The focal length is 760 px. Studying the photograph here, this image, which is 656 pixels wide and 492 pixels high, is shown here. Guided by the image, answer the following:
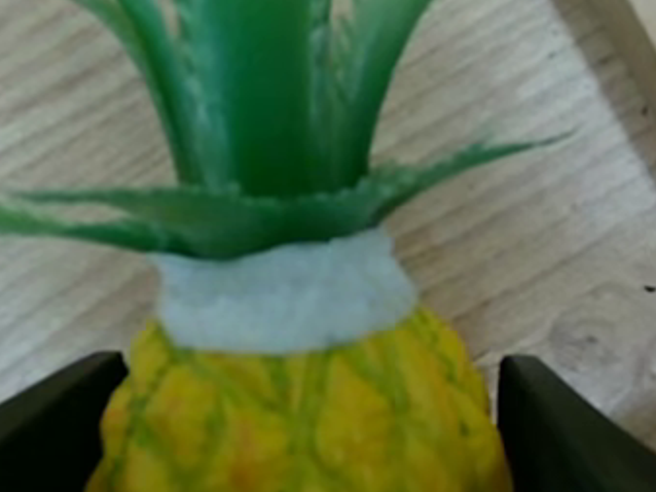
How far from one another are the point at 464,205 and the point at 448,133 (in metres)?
0.01

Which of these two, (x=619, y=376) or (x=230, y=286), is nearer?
(x=230, y=286)

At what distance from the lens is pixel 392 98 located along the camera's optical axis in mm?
135

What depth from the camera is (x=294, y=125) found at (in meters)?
0.08

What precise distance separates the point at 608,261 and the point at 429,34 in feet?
0.17

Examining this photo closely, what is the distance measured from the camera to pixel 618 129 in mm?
133

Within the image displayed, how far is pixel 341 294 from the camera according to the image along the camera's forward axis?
0.09m

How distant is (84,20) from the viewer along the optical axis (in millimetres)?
135

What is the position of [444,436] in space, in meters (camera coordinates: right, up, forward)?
(0.013, -0.021, 0.087)

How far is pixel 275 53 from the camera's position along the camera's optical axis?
0.265 feet

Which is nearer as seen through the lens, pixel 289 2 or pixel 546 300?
pixel 289 2

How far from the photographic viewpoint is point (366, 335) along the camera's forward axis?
0.09 meters

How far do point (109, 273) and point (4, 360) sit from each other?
0.03 meters

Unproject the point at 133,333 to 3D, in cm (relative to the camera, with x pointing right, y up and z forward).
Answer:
(-3.5, -1.5, 14.2)

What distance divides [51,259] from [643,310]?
10.8 cm

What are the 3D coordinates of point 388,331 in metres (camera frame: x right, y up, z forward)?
(0.007, -0.010, 0.090)

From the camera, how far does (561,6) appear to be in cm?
13.1

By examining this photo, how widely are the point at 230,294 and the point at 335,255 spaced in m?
0.01

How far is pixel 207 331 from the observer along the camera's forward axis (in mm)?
89

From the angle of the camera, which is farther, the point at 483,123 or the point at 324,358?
the point at 483,123

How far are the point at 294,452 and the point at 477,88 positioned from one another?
7.8 cm
